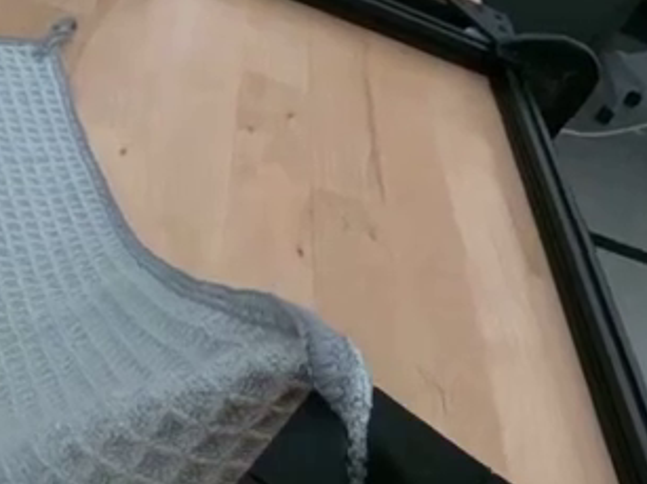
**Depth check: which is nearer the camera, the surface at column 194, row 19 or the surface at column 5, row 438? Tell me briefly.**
That's the surface at column 5, row 438.

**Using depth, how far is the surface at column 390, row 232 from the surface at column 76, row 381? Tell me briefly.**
Around 0.216 m.

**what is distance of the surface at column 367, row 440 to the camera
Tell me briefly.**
Maybe 0.086 m.

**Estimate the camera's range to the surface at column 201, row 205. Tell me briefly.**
It's 0.338 m away.

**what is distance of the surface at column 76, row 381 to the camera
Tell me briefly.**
I'd estimate 0.215 m.

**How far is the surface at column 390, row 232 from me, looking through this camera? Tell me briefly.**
Estimated at 0.389 m.

